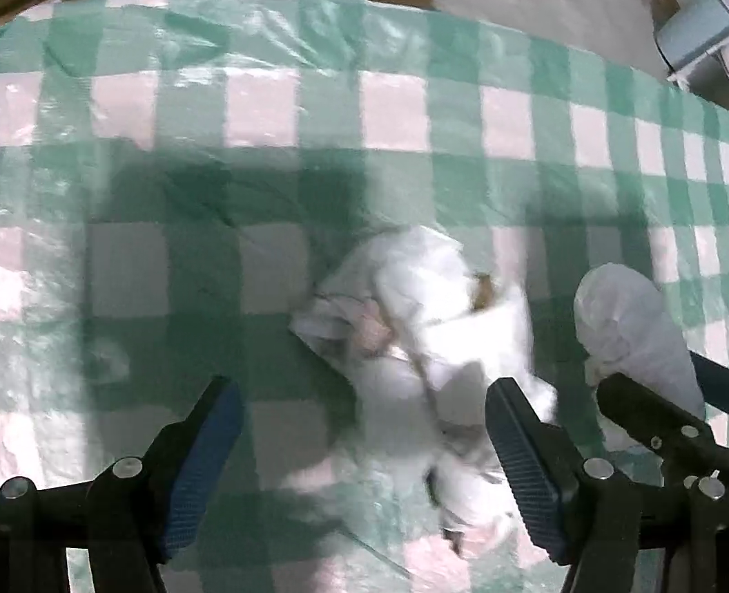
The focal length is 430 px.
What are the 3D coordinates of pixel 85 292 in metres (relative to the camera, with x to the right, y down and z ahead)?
(-0.101, 0.000, 0.130)

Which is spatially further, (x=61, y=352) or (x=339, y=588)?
(x=339, y=588)

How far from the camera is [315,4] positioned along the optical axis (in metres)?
0.15

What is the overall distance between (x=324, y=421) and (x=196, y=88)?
14.2cm

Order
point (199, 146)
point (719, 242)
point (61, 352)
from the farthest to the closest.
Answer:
point (719, 242), point (199, 146), point (61, 352)

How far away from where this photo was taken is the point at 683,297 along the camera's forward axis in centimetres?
22.2

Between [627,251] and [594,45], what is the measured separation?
85.2cm

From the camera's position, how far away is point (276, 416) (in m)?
0.15

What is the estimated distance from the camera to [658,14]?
34.68 inches

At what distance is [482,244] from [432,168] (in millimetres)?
41

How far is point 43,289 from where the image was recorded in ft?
0.40

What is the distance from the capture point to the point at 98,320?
0.429ft

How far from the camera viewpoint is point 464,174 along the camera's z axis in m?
0.18

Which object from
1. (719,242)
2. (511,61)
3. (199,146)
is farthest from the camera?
(719,242)

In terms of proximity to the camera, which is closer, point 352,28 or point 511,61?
point 352,28

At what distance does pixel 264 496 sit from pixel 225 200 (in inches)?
4.49

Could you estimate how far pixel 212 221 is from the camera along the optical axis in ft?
0.49

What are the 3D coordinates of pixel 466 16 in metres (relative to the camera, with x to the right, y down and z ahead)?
(0.193, -0.520, 0.649)

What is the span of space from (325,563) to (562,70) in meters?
0.27

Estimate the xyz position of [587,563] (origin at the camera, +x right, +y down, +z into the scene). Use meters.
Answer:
(0.035, 0.043, 0.051)

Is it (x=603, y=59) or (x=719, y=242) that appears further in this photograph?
(x=719, y=242)

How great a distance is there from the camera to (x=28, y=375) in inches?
4.57

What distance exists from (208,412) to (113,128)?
0.388ft
